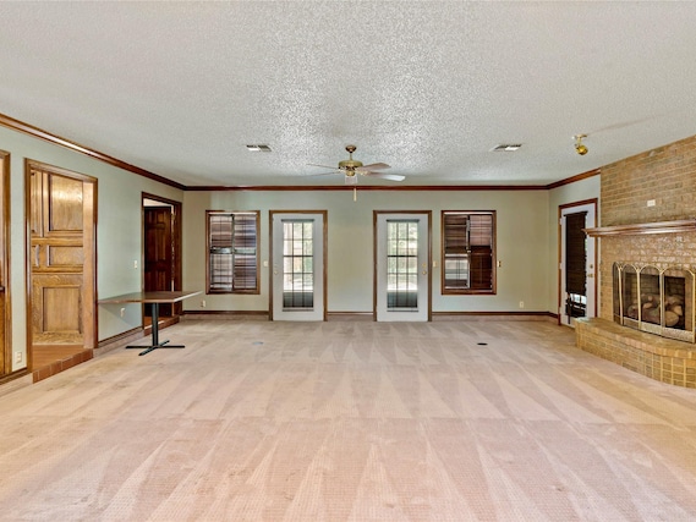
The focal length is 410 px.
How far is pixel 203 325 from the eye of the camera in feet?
23.6

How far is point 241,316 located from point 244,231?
1605 mm

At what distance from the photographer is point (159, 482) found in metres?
2.38

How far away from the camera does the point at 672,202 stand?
15.0 feet

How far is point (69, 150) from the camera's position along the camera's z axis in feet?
15.4

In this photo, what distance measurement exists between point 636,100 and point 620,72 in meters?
0.69

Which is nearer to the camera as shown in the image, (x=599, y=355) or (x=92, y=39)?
(x=92, y=39)

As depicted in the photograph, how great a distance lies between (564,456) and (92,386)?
413cm

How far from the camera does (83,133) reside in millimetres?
4300

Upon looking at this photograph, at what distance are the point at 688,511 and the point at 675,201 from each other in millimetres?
3642

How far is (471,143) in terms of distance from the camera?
4.60m

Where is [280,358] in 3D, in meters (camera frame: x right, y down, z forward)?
(-0.83, 1.21, 5.08)

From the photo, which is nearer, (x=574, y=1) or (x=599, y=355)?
(x=574, y=1)

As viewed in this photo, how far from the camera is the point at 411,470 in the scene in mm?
2494

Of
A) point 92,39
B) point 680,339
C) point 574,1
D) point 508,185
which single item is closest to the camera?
point 574,1

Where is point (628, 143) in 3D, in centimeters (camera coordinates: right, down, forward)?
(313, -131, 456)

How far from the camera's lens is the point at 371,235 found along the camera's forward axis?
774 cm

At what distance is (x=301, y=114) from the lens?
360 centimetres

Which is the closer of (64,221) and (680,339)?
(680,339)

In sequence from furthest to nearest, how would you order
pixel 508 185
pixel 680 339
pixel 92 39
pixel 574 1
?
1. pixel 508 185
2. pixel 680 339
3. pixel 92 39
4. pixel 574 1

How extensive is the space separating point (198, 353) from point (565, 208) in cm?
631

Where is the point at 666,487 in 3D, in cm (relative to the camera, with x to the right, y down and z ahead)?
(179, 128, 230)

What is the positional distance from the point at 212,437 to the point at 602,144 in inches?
193
